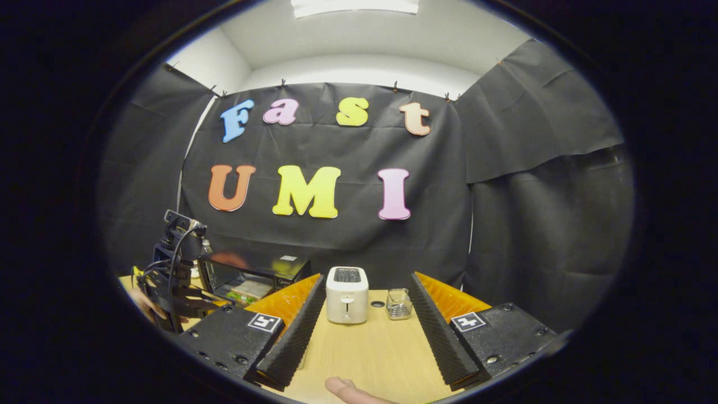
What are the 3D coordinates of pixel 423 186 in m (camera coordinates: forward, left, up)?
(0.909, -0.339, 0.118)

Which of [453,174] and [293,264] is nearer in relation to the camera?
[293,264]

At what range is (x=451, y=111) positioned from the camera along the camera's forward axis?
37.84 inches

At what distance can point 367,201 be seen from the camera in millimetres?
890

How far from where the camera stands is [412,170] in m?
0.906

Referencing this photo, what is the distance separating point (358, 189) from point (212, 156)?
94.5 cm

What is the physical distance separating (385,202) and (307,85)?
101.9 cm

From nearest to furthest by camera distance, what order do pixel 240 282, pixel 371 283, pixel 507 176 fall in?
pixel 240 282 → pixel 507 176 → pixel 371 283

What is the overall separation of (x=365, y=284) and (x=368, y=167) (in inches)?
25.38

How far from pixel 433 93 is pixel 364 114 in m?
0.614

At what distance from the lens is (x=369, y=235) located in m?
0.860

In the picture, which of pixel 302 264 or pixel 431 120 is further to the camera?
pixel 431 120

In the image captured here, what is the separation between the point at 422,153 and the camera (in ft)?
2.996

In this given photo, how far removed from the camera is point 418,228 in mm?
884

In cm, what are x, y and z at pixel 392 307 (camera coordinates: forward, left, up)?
(51.3, -11.1, -39.3)

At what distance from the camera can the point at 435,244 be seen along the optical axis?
0.878 m

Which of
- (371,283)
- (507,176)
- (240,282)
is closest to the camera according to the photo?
(240,282)

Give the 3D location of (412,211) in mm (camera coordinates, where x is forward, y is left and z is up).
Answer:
(893, -266, -34)

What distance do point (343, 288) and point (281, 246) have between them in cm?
50.3

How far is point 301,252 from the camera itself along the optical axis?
0.836 metres

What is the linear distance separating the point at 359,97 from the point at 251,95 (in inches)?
30.71

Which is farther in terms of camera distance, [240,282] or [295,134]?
[295,134]

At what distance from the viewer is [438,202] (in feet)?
2.981
